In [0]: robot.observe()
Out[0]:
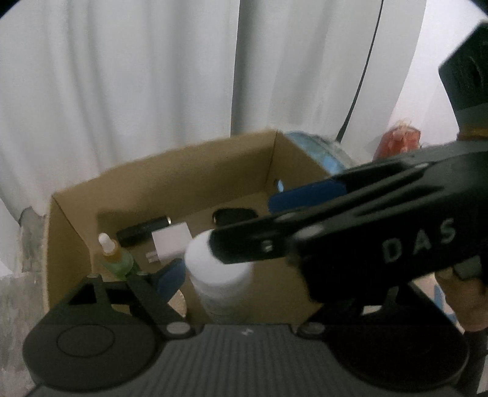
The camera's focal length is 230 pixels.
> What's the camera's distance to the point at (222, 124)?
1.009 m
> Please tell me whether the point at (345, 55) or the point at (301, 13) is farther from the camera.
the point at (345, 55)
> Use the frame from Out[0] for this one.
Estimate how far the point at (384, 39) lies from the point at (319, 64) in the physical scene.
0.466 m
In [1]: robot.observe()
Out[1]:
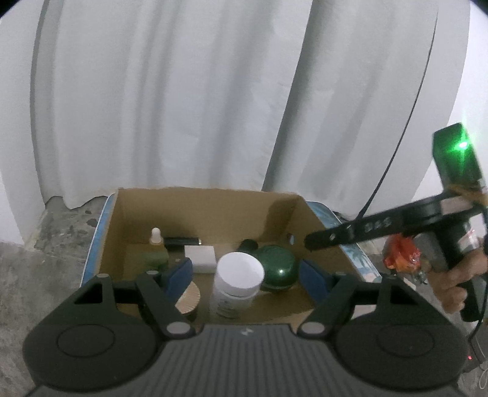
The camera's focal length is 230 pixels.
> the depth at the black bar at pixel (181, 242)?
0.368 m
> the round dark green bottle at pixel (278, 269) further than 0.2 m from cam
yes
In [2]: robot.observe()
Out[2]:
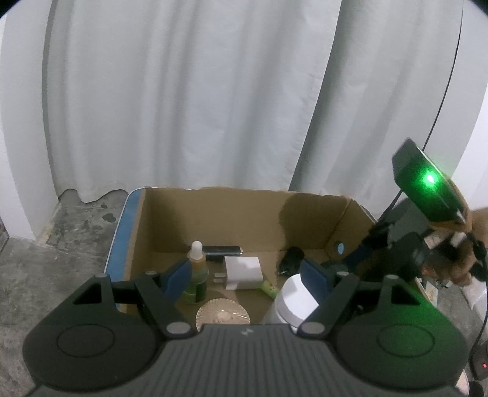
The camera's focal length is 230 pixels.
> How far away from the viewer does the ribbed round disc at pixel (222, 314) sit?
0.213 m
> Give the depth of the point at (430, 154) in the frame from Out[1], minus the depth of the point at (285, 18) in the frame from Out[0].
0.312 m
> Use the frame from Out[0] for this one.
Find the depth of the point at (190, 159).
0.288 m
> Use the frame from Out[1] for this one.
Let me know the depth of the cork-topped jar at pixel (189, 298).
0.256 m
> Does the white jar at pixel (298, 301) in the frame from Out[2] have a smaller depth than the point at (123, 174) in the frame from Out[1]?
yes
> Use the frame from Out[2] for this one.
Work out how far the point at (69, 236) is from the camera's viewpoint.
0.847 m
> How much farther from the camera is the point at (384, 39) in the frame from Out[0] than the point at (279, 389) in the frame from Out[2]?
0.790 m
